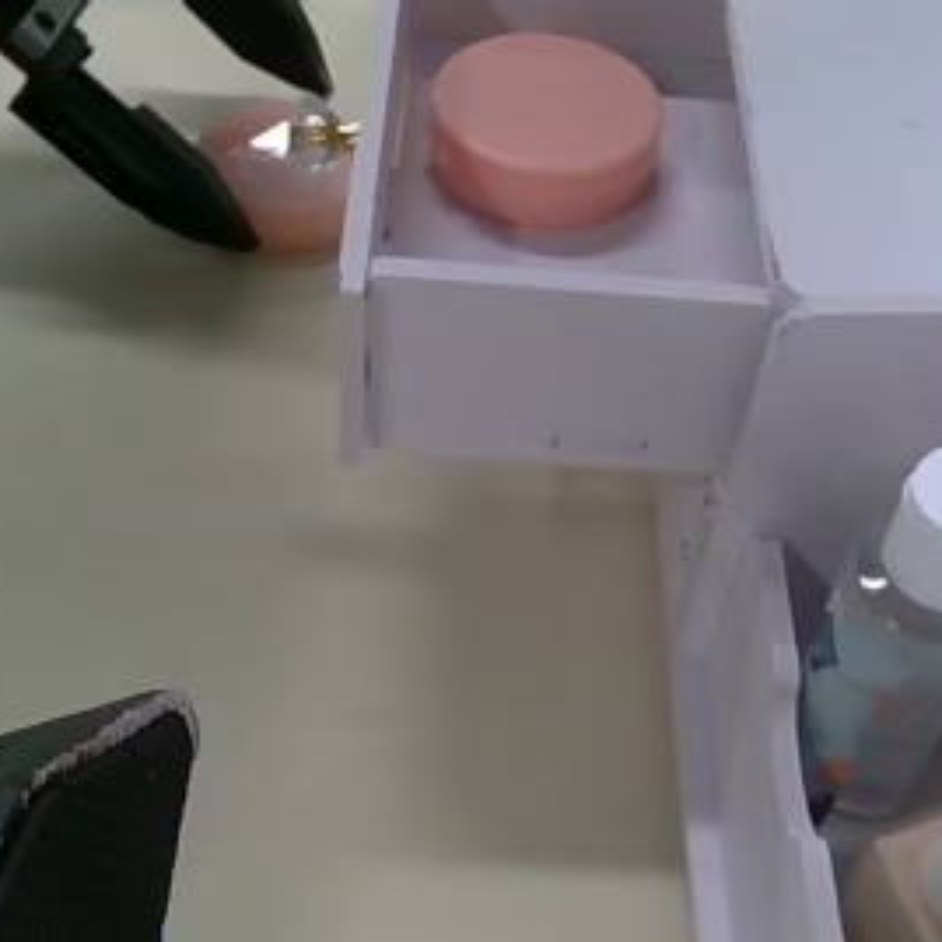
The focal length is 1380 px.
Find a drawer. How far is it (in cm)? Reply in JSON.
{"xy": [600, 344], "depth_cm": 27.1}
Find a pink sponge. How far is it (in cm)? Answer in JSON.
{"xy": [548, 124], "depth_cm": 32.9}
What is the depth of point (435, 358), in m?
0.275
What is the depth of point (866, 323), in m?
0.260
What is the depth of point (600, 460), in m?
0.300
